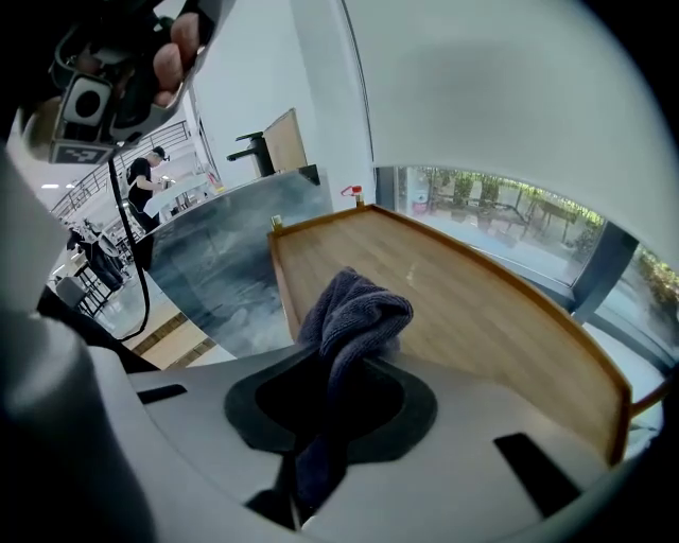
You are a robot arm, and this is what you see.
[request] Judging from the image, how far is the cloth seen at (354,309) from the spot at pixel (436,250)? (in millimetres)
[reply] About 227 millimetres, straight-line.
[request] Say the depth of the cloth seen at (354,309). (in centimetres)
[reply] The depth is 9.2 centimetres.
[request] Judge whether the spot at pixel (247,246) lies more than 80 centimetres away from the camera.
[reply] no
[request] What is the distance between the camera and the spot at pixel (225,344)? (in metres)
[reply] 0.406 metres or so.
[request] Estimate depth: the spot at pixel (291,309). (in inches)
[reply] Roughly 6.7 inches from the viewpoint.
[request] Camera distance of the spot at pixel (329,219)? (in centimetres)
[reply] Roughly 38.8 centimetres from the viewpoint.
